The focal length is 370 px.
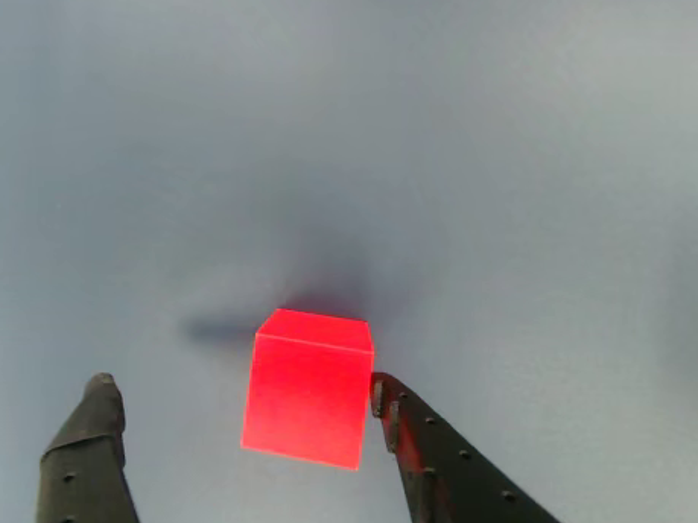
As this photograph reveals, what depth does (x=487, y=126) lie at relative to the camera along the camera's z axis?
148mm

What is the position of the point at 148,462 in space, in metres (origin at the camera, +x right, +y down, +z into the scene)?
(-0.095, 0.095, 0.172)

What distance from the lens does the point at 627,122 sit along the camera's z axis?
0.150m

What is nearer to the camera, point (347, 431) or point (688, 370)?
point (347, 431)

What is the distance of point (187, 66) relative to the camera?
13.8 centimetres

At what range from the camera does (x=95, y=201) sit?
148 millimetres

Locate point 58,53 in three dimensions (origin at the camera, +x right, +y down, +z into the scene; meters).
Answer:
(-0.120, -0.085, 0.134)

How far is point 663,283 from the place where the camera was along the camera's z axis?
0.165 meters

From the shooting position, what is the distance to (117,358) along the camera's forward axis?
0.532ft

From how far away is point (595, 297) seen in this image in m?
0.166

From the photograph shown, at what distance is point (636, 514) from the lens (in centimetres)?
18.6

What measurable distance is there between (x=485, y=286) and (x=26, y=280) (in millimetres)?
202

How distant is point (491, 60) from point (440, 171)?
0.044 meters

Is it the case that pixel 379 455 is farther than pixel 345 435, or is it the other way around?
pixel 379 455

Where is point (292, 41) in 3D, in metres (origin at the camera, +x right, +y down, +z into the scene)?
(-0.022, -0.085, 0.138)

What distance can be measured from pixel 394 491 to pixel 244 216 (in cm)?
13.8

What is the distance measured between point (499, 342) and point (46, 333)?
0.660 feet

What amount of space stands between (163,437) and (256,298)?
0.264ft

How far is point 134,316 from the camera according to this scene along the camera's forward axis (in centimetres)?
15.9

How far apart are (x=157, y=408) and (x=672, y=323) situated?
0.724 feet
